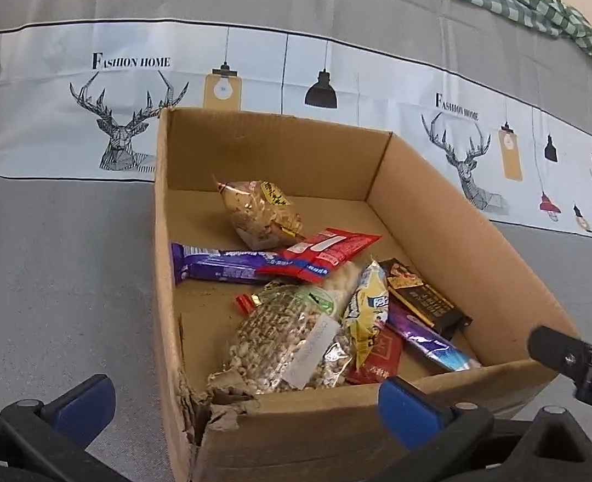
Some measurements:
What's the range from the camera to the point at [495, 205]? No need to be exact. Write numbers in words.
Seventy-four centimetres.
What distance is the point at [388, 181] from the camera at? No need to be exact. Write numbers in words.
Fifty-one centimetres.
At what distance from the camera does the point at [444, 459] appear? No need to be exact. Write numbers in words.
Seven centimetres.
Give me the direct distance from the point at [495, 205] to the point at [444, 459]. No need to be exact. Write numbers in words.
Seventy-eight centimetres.
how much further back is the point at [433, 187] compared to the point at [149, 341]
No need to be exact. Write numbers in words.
Eleven centimetres.
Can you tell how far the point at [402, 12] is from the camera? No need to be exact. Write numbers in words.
Sixty-nine centimetres.
